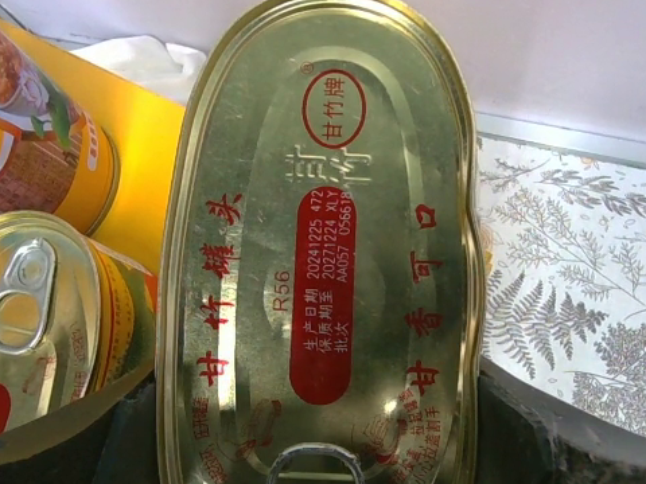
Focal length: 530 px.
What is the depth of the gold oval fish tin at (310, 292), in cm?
10.6
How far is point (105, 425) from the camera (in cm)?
8.3
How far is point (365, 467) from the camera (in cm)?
10.0
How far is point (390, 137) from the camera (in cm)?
11.3
